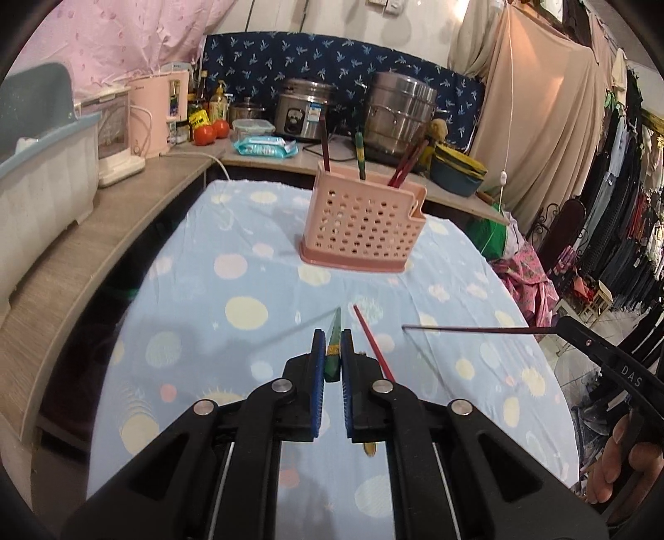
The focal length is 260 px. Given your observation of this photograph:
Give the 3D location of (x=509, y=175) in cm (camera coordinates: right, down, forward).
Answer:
(100.0, -53.4, 111.8)

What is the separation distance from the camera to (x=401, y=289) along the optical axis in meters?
0.400

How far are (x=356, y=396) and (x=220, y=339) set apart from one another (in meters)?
0.234

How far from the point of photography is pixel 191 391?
0.206 m

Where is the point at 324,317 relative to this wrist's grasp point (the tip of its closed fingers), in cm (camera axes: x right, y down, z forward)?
(-1.0, 2.7, 19.3)

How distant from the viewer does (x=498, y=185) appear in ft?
3.825

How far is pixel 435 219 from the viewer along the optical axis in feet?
2.242

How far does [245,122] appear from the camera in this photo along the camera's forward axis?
2.691 feet

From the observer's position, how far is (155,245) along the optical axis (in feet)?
1.224

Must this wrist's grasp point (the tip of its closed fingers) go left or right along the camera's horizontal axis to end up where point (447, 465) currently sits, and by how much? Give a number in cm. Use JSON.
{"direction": "right", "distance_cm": 3.2}

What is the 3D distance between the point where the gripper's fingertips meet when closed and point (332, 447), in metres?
0.152

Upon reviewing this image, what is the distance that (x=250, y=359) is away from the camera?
0.253 metres

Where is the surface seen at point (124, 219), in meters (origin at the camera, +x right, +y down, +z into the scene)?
(-0.341, -0.082, 0.309)

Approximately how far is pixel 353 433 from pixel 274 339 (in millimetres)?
234

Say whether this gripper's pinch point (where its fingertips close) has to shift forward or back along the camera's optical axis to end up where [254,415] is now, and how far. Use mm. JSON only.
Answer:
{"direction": "back", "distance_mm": 72}

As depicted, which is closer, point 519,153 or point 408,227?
point 408,227

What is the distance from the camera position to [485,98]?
89.6 centimetres

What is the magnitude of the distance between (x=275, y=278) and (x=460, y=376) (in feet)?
0.952

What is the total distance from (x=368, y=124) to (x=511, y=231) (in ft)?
2.701

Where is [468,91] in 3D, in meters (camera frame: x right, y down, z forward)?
(0.700, -0.917, 0.939)

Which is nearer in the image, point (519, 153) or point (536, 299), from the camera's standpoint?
point (536, 299)

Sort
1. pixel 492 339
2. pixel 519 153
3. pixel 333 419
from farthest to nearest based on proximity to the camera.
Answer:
pixel 519 153
pixel 492 339
pixel 333 419

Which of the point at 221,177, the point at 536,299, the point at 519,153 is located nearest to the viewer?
the point at 221,177

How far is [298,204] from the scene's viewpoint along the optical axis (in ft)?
1.771

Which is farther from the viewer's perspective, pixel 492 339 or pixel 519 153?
pixel 519 153

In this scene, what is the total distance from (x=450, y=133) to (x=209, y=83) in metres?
1.239

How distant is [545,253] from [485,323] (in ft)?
3.695
